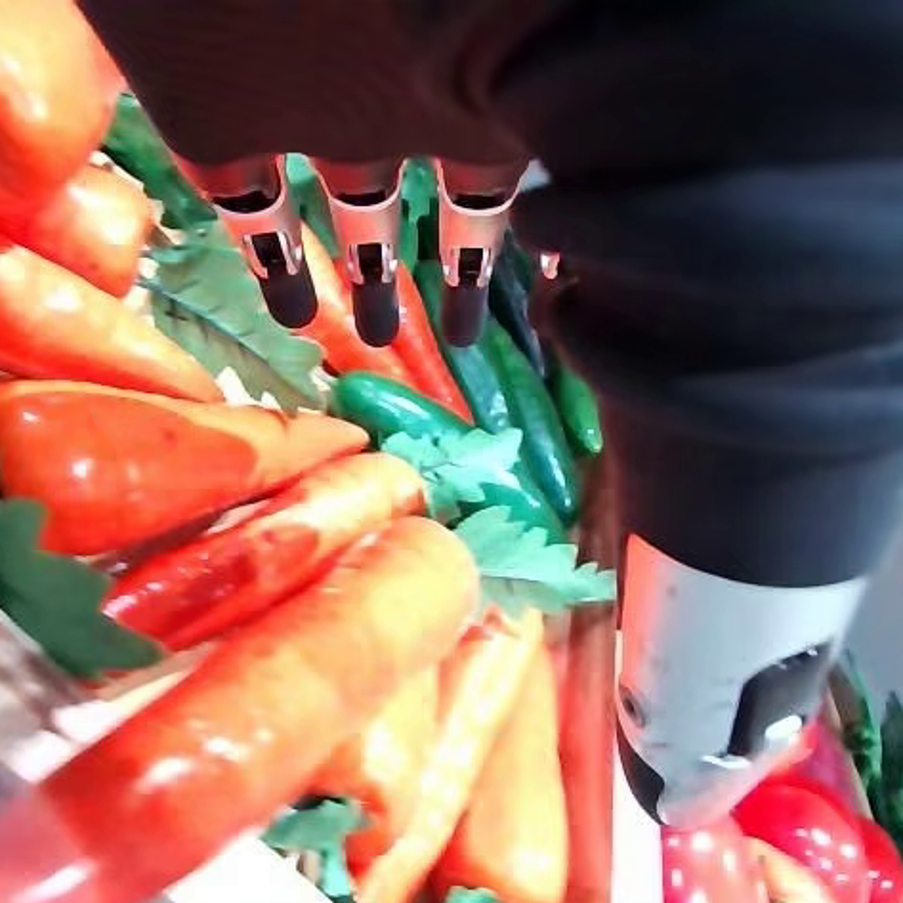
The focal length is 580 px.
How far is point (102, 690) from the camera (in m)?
0.129
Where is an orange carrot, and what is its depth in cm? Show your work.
Location: (203, 764)
Endpoints: (159, 699), (253, 824)
Size in pixels = √((253 - 159)² + (824 - 699)²) = 156 px
True size ≈ 3.0 cm
Distance from the camera = focal length × true size / size in pixels = 580 × 3.0 / 156 = 11.2 cm
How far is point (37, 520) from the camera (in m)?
0.129
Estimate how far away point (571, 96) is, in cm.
5.0
